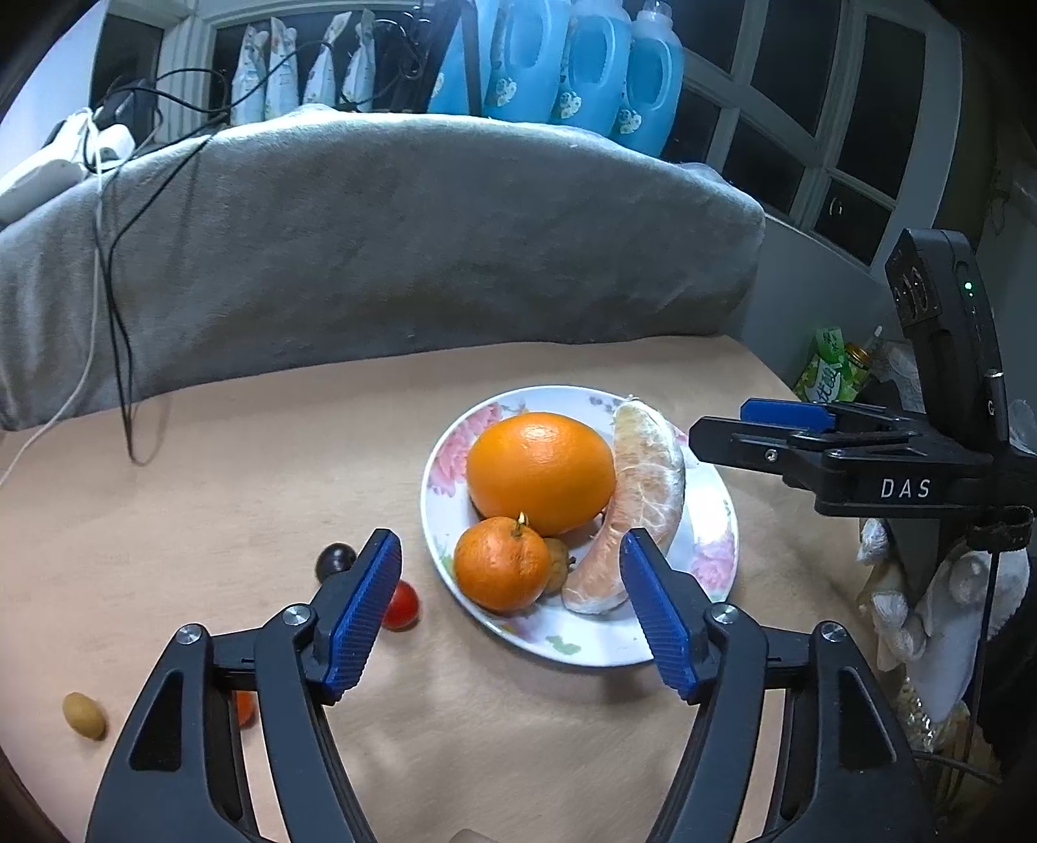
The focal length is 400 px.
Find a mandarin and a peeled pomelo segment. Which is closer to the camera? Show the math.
Mandarin: at (500, 563), depth: about 14.9 cm
Peeled pomelo segment: at (642, 493), depth: about 18.1 cm
Compare the depths: 14.9 < 18.1
Answer: mandarin
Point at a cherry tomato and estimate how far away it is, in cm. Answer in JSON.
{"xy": [403, 604], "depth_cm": 16.2}
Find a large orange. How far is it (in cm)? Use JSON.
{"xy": [540, 471], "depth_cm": 18.1}
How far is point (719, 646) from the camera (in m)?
0.066
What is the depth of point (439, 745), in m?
0.129
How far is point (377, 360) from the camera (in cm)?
30.5
